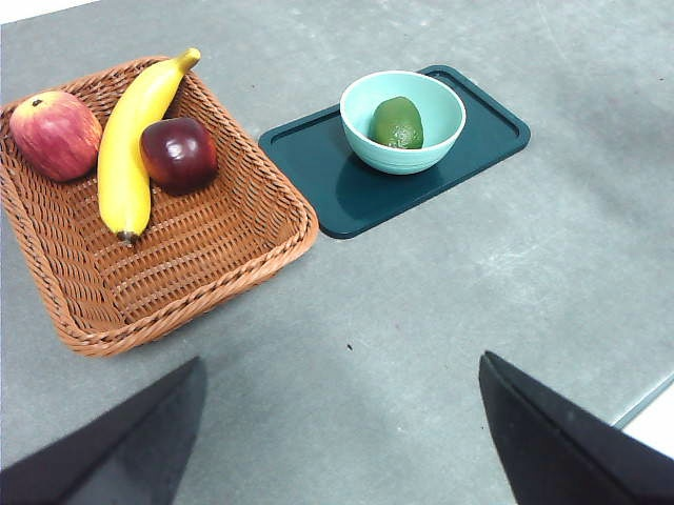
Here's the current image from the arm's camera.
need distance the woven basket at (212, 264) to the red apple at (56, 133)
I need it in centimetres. 17.1 cm
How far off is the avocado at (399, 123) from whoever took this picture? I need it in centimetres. 46.1 cm
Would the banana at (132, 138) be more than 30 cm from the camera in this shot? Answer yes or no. yes
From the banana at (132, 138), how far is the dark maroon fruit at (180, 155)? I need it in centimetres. 5.8 cm
